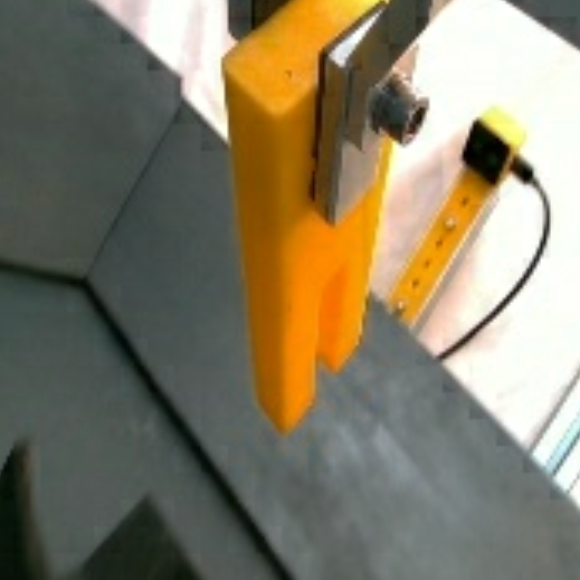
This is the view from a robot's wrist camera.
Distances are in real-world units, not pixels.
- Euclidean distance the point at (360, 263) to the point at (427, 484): 258mm
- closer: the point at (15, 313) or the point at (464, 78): the point at (15, 313)
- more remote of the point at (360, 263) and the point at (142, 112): the point at (142, 112)
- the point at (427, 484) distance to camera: 414mm
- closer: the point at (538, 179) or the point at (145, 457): the point at (145, 457)
